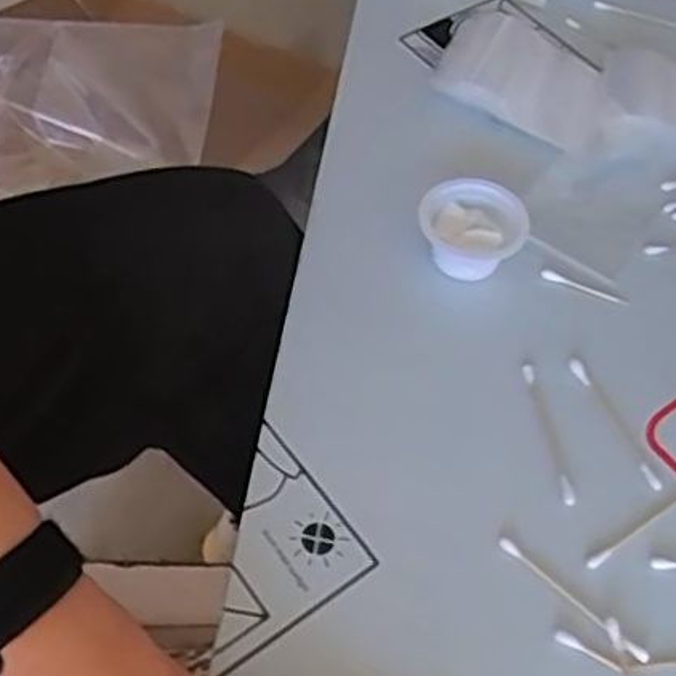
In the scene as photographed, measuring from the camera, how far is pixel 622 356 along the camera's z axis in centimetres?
43.7

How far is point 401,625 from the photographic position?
14.41 inches

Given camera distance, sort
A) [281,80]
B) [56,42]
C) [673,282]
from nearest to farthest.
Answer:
[673,282] < [56,42] < [281,80]

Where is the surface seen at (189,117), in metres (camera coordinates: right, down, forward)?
(-0.163, -0.242, 0.998)

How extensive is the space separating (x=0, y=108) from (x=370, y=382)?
77.6cm

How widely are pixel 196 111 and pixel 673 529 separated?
0.754m

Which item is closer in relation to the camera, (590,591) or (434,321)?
(590,591)

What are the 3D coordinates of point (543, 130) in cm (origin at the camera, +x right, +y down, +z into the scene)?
(11.9, -12.0, 52.0)

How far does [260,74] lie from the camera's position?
4.102 feet

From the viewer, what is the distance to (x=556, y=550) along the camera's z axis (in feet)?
1.252

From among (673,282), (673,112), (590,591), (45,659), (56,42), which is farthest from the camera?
(56,42)

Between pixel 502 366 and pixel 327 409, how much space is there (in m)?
0.087

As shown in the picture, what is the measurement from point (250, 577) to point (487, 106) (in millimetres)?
300

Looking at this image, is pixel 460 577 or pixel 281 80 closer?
pixel 460 577

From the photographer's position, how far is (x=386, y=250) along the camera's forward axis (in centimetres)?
48.1

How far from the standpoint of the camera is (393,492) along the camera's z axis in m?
0.395

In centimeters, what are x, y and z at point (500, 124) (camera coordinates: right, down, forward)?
(9.4, -12.4, 52.2)

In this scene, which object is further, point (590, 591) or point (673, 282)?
point (673, 282)

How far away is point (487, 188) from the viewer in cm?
46.1

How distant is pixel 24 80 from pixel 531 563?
2.894 ft

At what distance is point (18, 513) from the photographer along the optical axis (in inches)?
11.67

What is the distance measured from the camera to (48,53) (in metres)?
1.034
